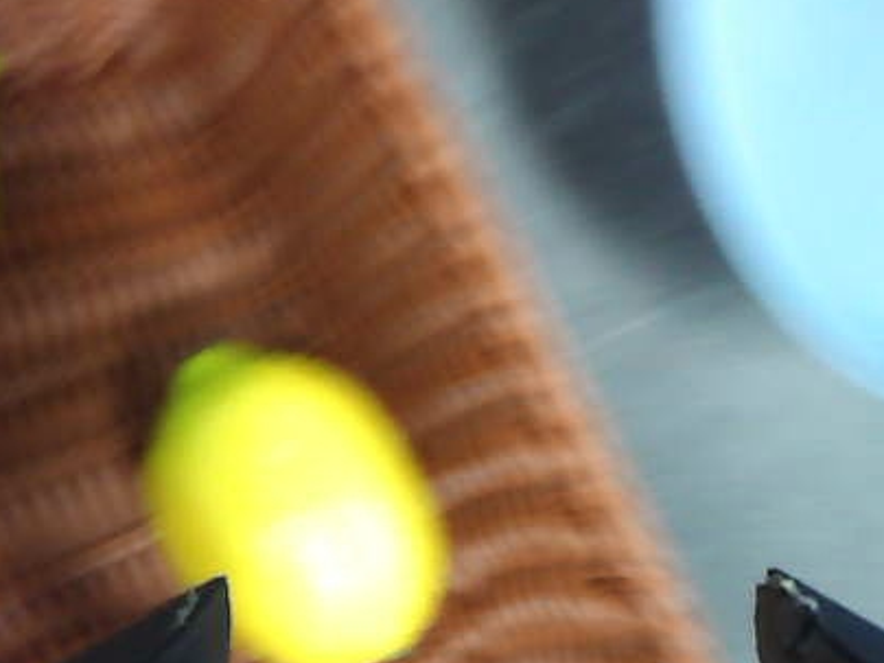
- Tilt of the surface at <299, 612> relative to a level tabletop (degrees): 29
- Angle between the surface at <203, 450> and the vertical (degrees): 55
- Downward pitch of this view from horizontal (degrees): 70
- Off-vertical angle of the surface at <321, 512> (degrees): 83
